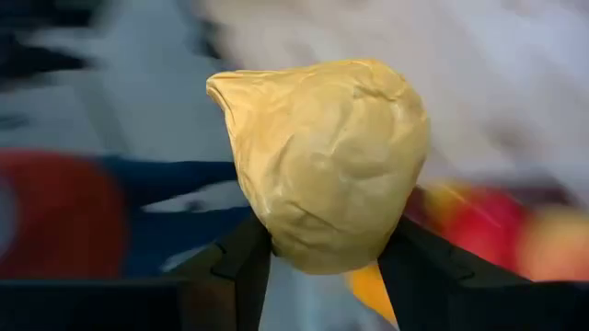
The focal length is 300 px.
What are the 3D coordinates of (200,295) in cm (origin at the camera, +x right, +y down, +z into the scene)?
(-1.4, 1.9, 4.4)

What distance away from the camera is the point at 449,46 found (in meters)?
0.358

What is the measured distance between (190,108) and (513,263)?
5.945 ft

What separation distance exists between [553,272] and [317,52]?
14.88 inches

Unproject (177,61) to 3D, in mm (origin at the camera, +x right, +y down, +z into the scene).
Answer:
(-739, -664, 1858)

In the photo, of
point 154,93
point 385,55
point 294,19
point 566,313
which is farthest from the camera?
point 154,93

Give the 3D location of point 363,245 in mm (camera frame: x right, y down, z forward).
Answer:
(20, 23, 86)

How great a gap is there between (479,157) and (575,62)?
127 mm

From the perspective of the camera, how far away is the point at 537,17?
31.5 centimetres

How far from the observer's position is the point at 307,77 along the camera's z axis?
8.4 centimetres

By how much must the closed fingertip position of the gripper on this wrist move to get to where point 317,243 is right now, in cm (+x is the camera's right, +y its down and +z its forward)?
(-0.4, 0.3, -2.4)

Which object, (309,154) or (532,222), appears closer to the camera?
(309,154)

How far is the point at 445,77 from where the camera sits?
362 mm

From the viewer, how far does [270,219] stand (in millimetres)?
83

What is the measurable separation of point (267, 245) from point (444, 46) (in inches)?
14.70

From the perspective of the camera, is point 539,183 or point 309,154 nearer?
point 309,154

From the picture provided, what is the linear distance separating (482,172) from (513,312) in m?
0.356

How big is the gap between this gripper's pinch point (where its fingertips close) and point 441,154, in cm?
31.2

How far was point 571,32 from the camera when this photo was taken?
0.992 ft

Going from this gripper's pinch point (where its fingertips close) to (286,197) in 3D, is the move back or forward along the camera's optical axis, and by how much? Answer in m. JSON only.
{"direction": "back", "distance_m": 0.031}

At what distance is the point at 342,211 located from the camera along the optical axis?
0.078 meters

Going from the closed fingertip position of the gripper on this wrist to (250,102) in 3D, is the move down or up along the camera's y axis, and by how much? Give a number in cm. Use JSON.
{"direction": "up", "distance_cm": 3.8}

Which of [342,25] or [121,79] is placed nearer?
[342,25]

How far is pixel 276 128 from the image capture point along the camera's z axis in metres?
0.081

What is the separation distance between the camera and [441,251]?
69 millimetres

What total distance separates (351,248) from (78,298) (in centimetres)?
6.7

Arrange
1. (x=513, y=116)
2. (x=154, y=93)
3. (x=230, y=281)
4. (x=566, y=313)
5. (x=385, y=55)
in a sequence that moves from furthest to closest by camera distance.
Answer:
(x=154, y=93), (x=385, y=55), (x=513, y=116), (x=230, y=281), (x=566, y=313)
